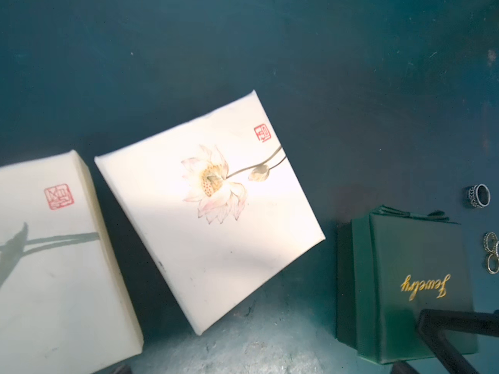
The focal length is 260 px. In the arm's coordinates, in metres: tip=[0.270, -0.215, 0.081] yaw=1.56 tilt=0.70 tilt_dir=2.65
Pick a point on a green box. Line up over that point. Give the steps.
Green box: pixel (411, 251)
Spot straight below the gripper: (220, 319)
Error right in the picture ≈ 0.115 m
Error up in the picture ≈ 0.038 m
Picture right, in the arm's axes = (cos(yaw), sin(yaw)) = (cos(1.56), sin(1.56)) = (0.011, 1.000)
Picture up, in the arm's axes = (-sin(yaw), cos(yaw)) = (-1.000, 0.011)
Move = error right × picture right + error up × picture up = 0.115 × (0.011, 1.000) + 0.038 × (-1.000, 0.011) = (-0.037, 0.115) m
New position = tip + move = (0.270, -0.215) + (-0.037, 0.115) = (0.233, -0.100) m
Distance to move = √((-0.037)² + 0.115²) = 0.121 m
Lined up already (within 0.02 m)? 0.121 ≥ 0.02, so no
